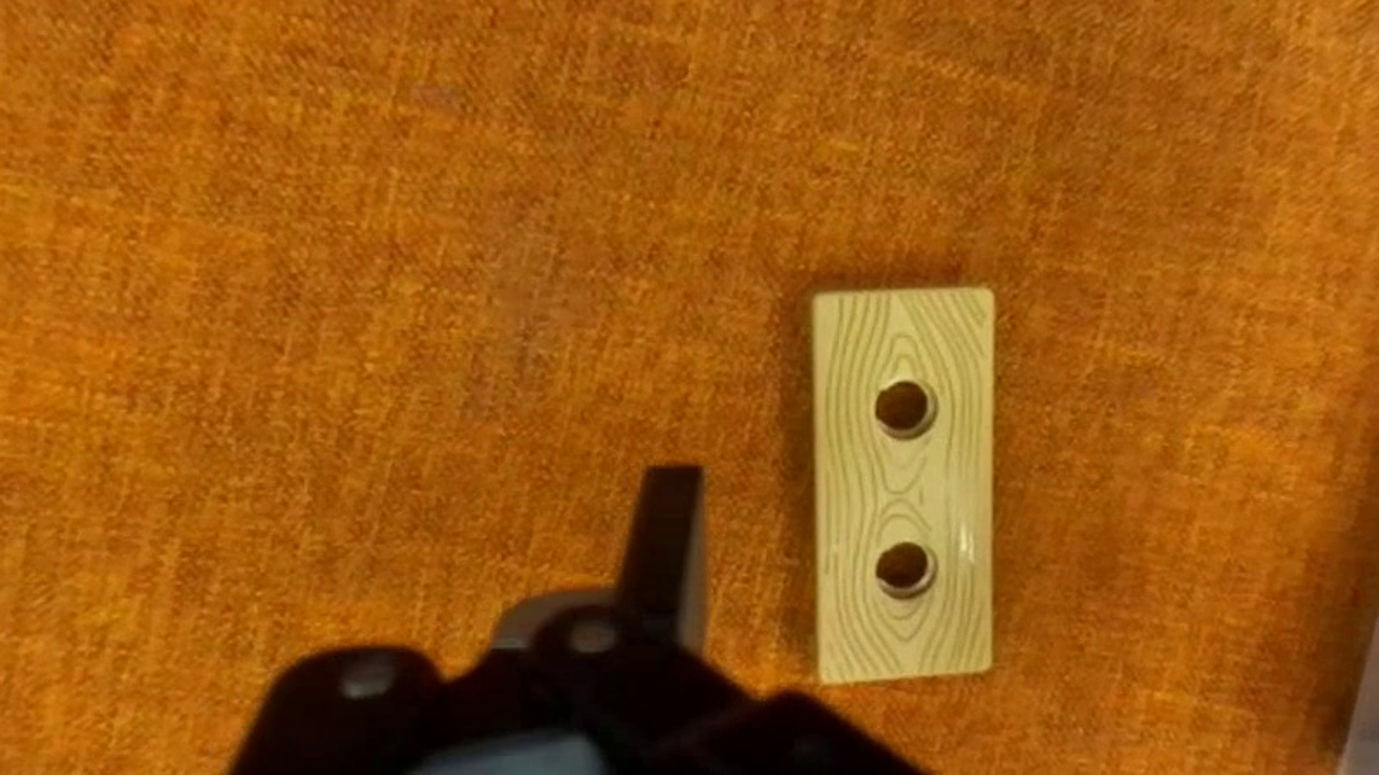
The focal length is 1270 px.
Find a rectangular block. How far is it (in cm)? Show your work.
Position in the image: (902, 339)
Opposite edges: (904, 291), (904, 677)
Apparent span = 677 - 291 = 386 px
Physical span: about 8.9 cm
Depth = focal length * physical span / apparent span = 1270 * 8.9 / 386 = 29.3 cm
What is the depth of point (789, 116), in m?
0.274
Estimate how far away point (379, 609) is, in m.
0.274
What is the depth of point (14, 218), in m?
0.250
